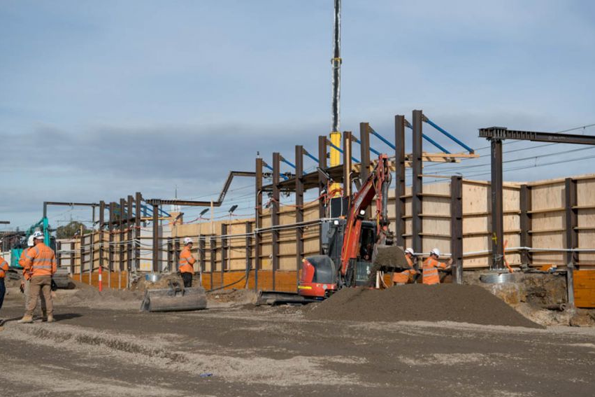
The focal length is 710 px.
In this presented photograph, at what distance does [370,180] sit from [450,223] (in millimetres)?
4193

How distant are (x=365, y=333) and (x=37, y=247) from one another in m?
8.31

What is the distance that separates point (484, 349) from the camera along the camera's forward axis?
10.7m

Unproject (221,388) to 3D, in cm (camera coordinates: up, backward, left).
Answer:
(-225, -844, 90)

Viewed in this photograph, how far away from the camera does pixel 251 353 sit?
35.5ft

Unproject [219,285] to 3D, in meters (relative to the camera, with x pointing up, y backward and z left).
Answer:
(-3.93, -32.34, 3.55)

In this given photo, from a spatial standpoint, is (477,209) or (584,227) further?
(477,209)

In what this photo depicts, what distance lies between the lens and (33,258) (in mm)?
16618

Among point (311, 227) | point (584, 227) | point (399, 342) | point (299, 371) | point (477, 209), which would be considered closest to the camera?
point (299, 371)

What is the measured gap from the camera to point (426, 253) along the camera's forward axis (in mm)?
21742

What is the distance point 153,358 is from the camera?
1091 cm

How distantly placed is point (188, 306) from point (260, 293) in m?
2.57

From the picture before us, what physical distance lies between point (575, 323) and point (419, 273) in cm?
460

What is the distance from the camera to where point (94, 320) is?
17.0 m

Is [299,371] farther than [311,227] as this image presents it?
No

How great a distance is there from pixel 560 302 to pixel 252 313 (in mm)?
7959

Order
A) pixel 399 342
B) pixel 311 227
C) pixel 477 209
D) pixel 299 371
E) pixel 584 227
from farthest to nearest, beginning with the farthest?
pixel 311 227 → pixel 477 209 → pixel 584 227 → pixel 399 342 → pixel 299 371

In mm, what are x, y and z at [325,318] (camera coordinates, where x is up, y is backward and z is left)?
(-2780, -16552, -650)

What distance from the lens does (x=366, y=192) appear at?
18.7 meters

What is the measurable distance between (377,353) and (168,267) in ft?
87.6

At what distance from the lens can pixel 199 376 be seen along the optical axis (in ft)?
30.5

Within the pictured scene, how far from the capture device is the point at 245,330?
1376 centimetres
